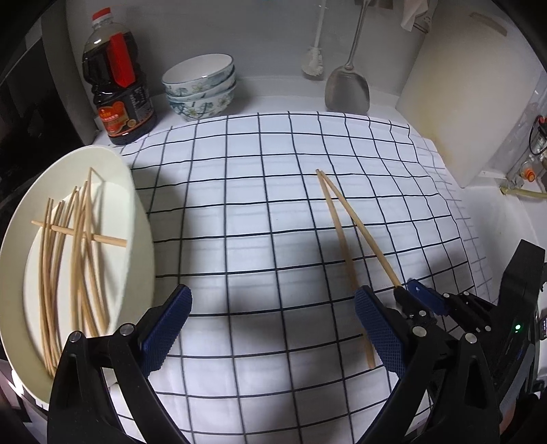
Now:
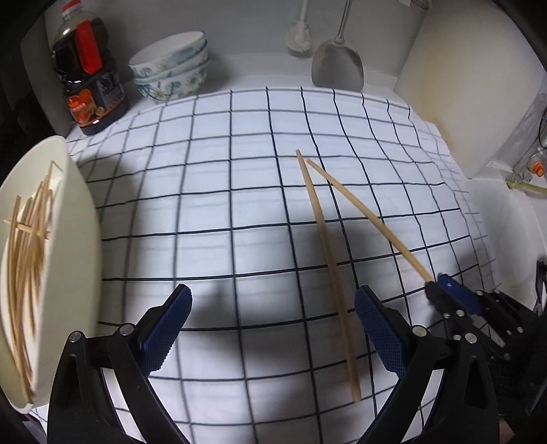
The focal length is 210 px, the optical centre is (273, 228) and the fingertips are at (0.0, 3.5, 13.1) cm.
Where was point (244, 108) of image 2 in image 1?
[271, 131]
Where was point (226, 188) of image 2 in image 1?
[263, 200]
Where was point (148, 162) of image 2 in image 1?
[189, 175]
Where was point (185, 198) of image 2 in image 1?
[229, 207]
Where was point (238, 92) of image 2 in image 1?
[264, 115]
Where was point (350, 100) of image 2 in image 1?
[358, 123]
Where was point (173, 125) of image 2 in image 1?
[208, 142]
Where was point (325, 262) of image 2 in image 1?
[344, 258]
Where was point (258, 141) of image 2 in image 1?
[285, 161]
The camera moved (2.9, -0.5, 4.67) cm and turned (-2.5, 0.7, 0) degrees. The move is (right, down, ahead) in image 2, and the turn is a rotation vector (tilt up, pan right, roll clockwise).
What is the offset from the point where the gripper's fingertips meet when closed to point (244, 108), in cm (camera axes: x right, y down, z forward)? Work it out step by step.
Same point in image 1: (271, 131)
Lens distortion: too large to triangulate
Estimated depth ≈ 22.6 cm
Right of the camera ≈ -3.6 cm
Down from the camera ≈ -14.7 cm
From the fingertips = (right, down, depth) - fingertips = (-3.6, -14.7, 22.6) - (0.0, 3.5, 13.1) = (-3.6, -18.2, 9.5) cm
Between the fingers? no
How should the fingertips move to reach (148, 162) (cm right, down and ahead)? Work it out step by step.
Same point in image 1: (189, 175)
Lens distortion: too large to triangulate
Estimated depth ≈ 19.3 cm
Right of the camera ≈ -13.8 cm
Down from the camera ≈ -7.3 cm
From the fingertips = (right, down, depth) - fingertips = (-13.8, -7.3, 19.3) - (0.0, 3.5, 13.1) = (-13.8, -10.8, 6.2) cm
Between the fingers? no
